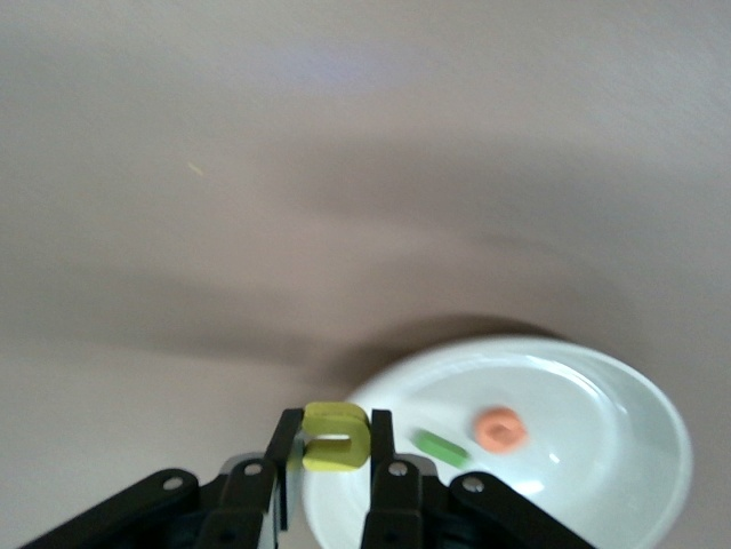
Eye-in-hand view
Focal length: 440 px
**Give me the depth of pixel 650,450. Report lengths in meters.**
Depth: 0.233 meters.

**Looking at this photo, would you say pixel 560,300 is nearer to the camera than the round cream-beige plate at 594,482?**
Yep

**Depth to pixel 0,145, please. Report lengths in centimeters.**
Depth: 18.1 centimeters.

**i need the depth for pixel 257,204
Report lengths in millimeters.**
Its depth is about 192 millimeters.

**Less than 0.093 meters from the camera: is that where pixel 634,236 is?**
Nope

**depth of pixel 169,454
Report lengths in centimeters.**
Looks like 25.1 centimeters.

